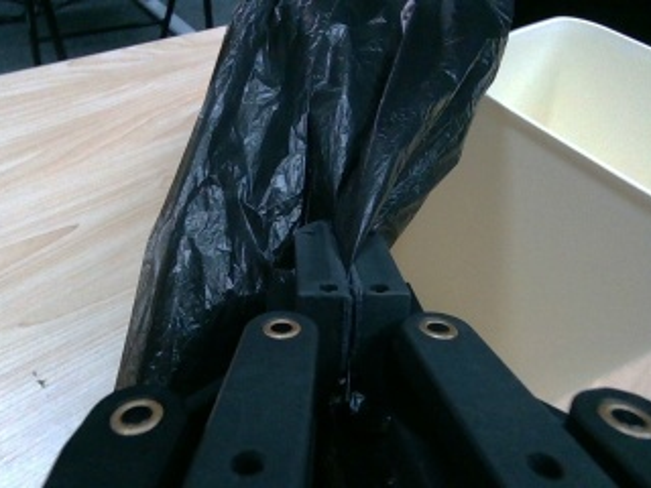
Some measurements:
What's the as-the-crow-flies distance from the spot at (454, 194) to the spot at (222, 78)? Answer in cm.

Looks like 14.3 cm.

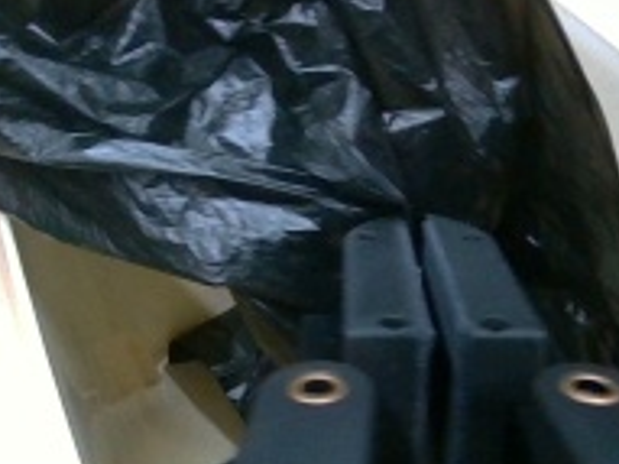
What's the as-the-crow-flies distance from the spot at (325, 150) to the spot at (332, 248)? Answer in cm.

Looks like 1.7 cm.

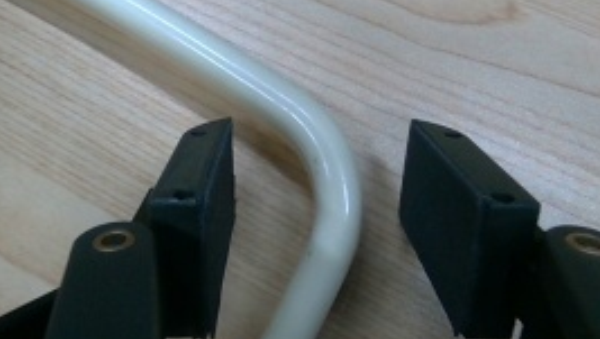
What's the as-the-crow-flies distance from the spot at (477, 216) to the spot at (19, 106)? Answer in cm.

Looks like 10.6 cm.

